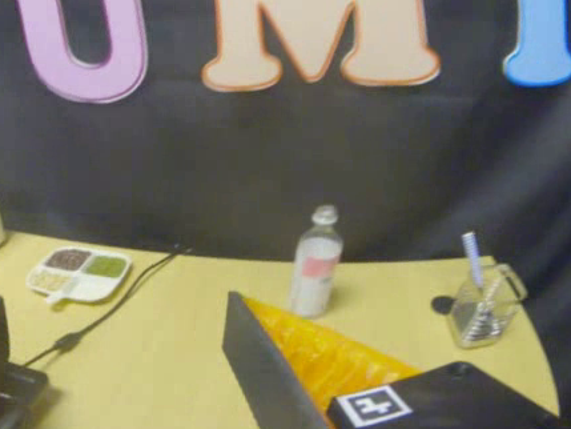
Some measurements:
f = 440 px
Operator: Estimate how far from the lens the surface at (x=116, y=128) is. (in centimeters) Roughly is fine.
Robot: Approximately 68cm
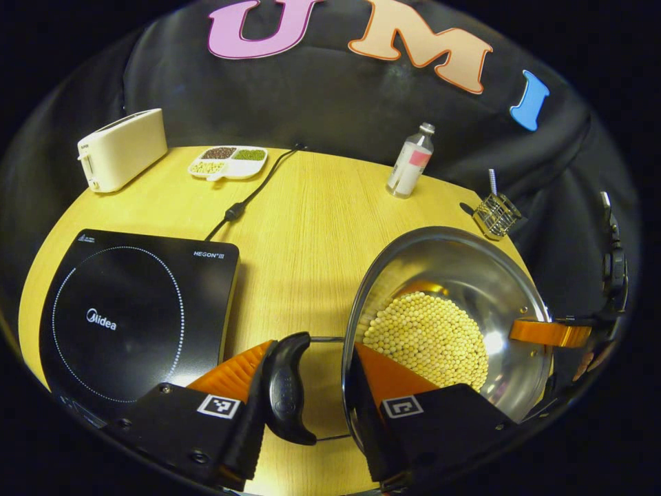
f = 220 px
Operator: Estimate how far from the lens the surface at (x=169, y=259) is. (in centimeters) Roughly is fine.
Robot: Approximately 18cm
